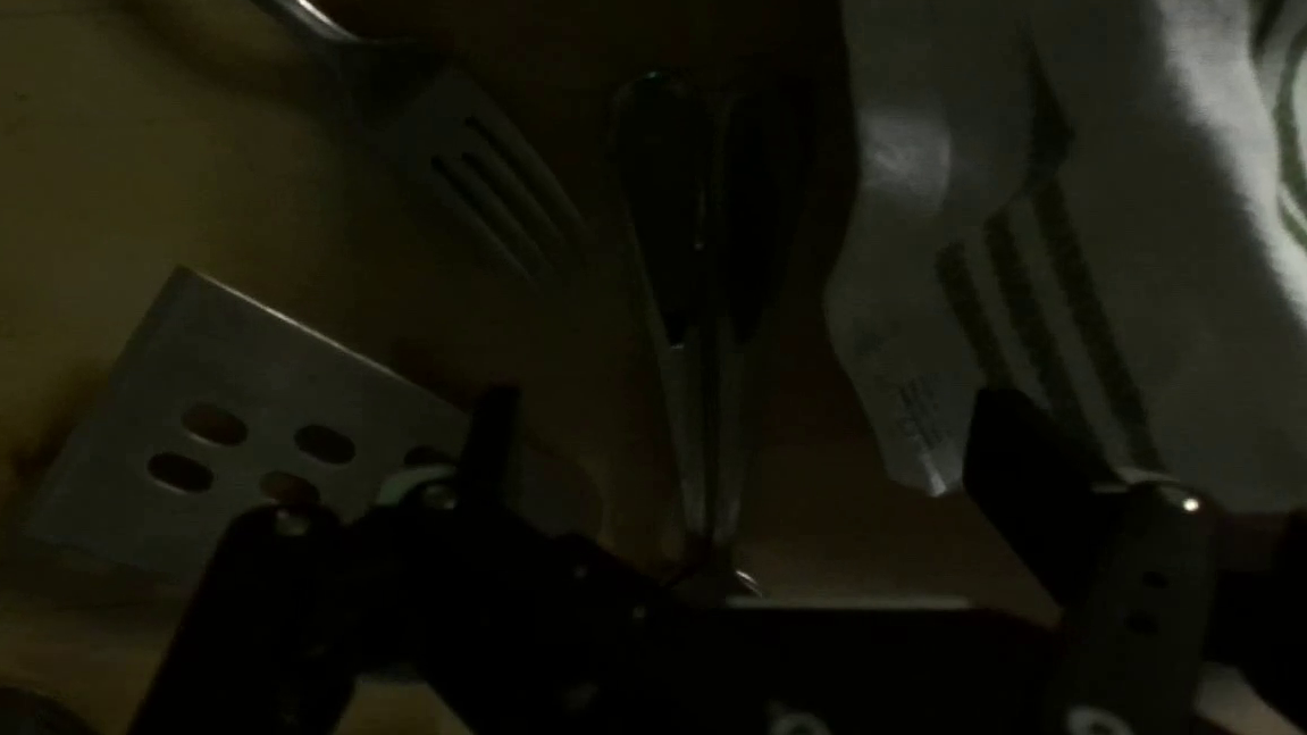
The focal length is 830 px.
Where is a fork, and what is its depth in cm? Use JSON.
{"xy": [426, 117], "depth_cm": 18.4}
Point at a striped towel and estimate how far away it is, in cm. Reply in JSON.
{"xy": [1031, 83], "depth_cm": 13.4}
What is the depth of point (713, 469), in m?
0.226
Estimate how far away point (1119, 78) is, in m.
0.126
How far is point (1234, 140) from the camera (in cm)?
13.2
